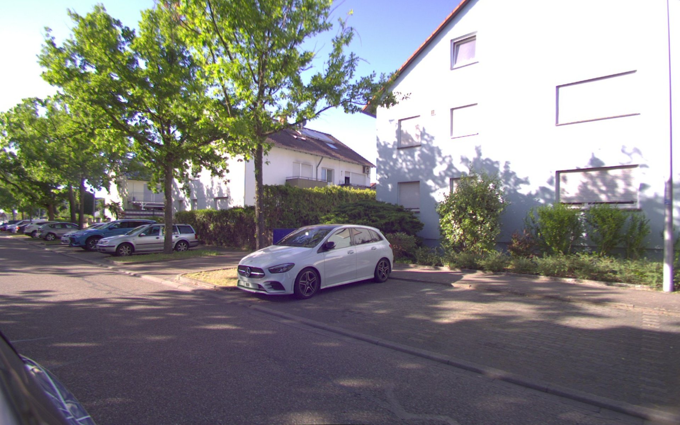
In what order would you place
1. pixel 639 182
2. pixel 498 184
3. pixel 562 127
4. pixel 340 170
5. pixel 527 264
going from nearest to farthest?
pixel 527 264, pixel 639 182, pixel 562 127, pixel 498 184, pixel 340 170

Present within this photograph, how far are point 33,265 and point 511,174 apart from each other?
1764 centimetres

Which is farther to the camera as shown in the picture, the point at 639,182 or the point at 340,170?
the point at 340,170

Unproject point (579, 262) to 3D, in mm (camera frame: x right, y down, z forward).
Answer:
(6176, 1268, 8905)

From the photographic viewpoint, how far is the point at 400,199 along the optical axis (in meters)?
15.5

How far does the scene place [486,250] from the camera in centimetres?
1097

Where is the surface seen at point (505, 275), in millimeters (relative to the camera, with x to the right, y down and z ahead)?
(4716, 1733, 9769)

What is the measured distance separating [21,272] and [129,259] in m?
3.84

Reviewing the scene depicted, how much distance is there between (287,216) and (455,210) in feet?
29.6

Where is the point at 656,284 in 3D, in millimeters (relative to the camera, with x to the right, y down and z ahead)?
(7127, 1584, 7829)

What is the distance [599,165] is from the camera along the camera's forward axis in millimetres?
10851

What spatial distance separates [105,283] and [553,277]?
38.2 feet

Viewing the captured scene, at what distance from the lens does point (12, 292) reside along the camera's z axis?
777 centimetres

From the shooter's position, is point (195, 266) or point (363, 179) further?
point (363, 179)

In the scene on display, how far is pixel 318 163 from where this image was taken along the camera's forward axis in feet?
94.4

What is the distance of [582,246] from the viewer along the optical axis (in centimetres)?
1106

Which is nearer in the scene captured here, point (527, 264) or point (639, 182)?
point (527, 264)

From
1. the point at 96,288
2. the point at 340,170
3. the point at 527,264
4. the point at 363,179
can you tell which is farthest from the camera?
the point at 363,179

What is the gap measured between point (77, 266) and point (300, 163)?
16.8 meters

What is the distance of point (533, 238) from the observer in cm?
1112

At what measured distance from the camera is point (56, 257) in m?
17.3

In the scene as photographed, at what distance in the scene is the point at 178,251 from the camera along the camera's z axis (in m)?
17.4

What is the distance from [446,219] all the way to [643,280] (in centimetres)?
525
